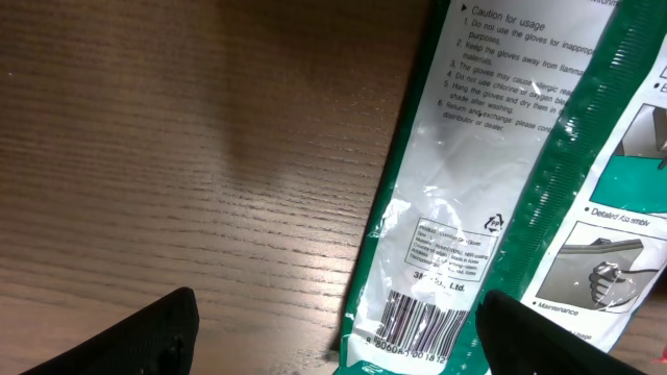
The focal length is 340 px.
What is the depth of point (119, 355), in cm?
6.5
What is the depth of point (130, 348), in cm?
6.9
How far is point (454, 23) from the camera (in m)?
0.113
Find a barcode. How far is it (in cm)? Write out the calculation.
Location: (420, 328)
Edges: (383, 316), (456, 336)
Span in the image = sqrt((456 - 383)^2 + (336 - 316)^2) = 76 px
Real span: about 3.4 cm
Distance from the camera = focal length * real span / span in the image = 340 * 3.4 / 76 = 15.2 cm
